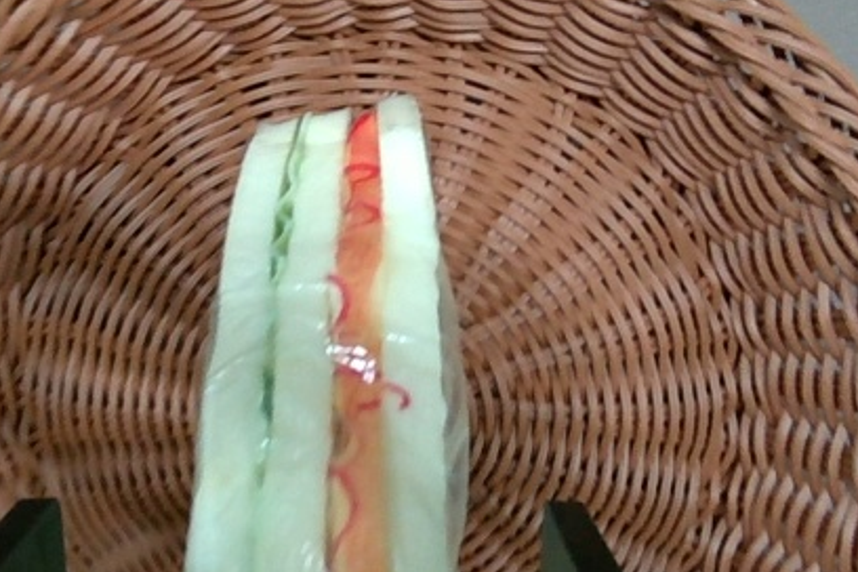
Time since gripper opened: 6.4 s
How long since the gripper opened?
The gripper opened 6.4 s ago.

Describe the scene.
A sandwich in clear plastic wrap stands on its side in a brown wicker basket. Its white bread holds a green layer and an orange-red layer. Two dark gripper fingertips show at the bottom edge of the photo.

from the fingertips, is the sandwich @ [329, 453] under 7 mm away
nope

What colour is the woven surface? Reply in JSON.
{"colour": "brown"}

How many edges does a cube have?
A cube has 12 edges.

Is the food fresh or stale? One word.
Unknown

